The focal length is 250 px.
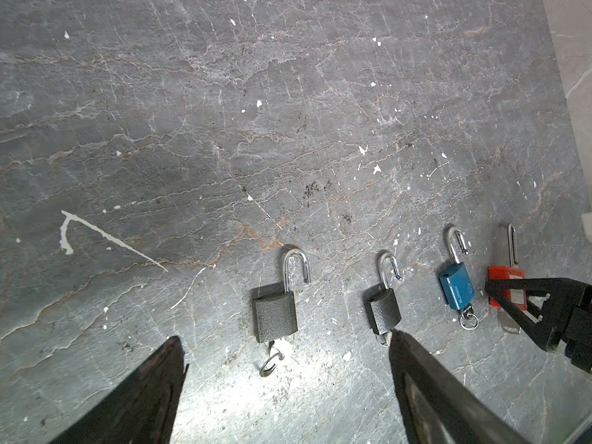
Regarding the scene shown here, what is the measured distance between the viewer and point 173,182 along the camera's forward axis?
0.578 feet

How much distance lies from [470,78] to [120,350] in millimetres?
483

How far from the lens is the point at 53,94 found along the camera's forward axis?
0.151 metres

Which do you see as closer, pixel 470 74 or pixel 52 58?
pixel 52 58

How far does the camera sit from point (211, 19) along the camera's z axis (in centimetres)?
19.9

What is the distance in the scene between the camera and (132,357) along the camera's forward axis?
0.158 meters

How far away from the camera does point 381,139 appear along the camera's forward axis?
26.6 centimetres

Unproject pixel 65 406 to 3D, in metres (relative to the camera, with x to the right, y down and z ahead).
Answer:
(-0.131, 0.098, 0.143)

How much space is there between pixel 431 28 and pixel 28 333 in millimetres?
481

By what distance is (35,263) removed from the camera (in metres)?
0.142

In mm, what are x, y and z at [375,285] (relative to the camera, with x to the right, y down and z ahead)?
(76, 56, 243)

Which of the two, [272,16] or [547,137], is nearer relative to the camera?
[272,16]

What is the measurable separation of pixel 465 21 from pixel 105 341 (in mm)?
544

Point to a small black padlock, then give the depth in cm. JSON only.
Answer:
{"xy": [383, 309], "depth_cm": 22.9}

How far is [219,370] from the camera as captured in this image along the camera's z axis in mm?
179

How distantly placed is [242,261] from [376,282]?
132 mm

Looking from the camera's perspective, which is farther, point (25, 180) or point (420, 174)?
point (420, 174)

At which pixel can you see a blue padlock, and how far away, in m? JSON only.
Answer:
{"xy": [456, 286], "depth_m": 0.270}

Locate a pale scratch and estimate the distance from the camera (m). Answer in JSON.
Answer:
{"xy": [105, 236], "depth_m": 0.157}

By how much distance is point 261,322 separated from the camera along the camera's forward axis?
183 mm

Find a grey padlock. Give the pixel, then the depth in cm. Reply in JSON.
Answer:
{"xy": [276, 315], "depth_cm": 18.7}
